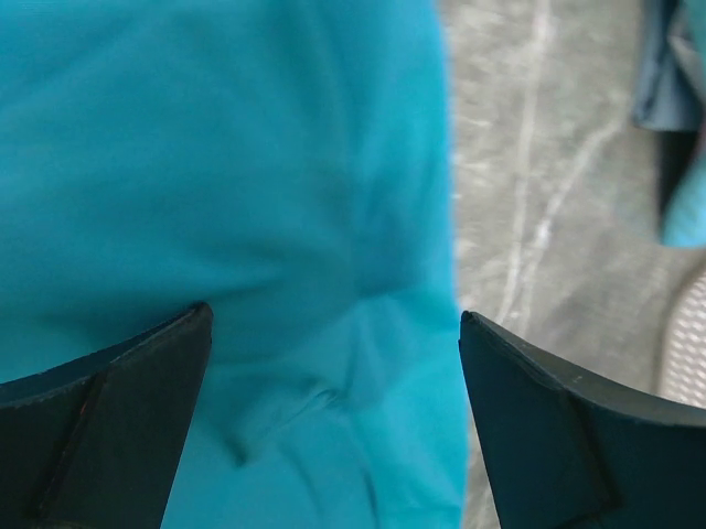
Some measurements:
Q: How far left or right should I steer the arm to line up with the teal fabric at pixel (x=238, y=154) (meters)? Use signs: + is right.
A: -0.034
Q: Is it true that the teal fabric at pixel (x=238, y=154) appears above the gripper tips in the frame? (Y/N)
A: Y
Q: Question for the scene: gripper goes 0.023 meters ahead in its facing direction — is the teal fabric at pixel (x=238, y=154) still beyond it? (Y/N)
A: Y
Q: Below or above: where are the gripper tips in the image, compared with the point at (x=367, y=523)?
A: above
